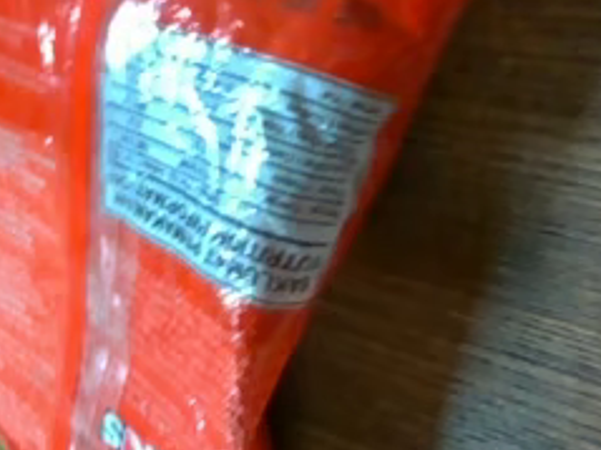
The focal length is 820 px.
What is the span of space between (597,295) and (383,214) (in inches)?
1.44

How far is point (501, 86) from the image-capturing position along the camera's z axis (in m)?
0.127

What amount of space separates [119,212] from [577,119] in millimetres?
69

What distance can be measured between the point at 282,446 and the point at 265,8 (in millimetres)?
95

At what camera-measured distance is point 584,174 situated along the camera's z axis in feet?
0.401

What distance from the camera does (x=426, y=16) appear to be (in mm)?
98

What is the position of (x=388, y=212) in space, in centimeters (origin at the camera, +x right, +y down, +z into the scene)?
(1.5, -0.2, 14.1)

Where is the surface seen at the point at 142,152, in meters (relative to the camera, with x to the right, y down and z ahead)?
(-0.022, -0.010, 0.113)

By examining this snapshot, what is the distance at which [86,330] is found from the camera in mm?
134

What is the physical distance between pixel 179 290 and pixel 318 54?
0.040 meters

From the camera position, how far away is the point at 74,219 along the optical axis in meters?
0.131

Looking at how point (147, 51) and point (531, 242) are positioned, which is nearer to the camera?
point (147, 51)

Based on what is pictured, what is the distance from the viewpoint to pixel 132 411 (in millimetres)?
129

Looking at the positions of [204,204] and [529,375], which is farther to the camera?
[529,375]

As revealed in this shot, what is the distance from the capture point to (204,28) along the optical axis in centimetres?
10.1

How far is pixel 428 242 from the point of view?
0.138 metres

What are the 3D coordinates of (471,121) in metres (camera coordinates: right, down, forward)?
(0.027, -0.016, 0.130)

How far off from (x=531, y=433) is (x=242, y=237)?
0.062 metres

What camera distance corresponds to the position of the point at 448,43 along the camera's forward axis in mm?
130

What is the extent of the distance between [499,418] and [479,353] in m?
0.011

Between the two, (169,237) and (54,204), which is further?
(54,204)
